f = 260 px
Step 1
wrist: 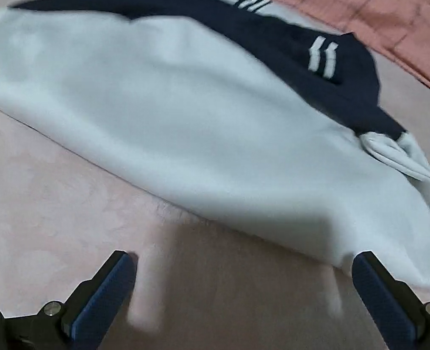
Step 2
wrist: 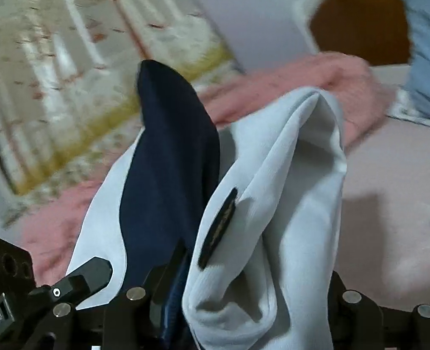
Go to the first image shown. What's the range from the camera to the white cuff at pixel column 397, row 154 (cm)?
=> About 15.5 cm from the camera.
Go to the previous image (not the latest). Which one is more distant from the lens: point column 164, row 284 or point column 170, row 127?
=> Looks like point column 170, row 127.
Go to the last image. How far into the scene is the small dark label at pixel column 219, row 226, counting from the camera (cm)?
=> The camera is 8.1 cm from the small dark label at pixel column 219, row 226.
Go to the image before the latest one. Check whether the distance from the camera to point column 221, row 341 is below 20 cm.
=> Yes
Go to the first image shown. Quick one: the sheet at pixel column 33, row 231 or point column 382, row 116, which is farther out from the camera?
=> Point column 382, row 116, by depth.
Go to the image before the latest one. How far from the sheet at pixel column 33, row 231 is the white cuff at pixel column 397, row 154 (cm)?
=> My estimate is 23.3 cm.
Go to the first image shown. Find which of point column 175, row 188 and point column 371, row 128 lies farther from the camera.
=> The more distant is point column 371, row 128.
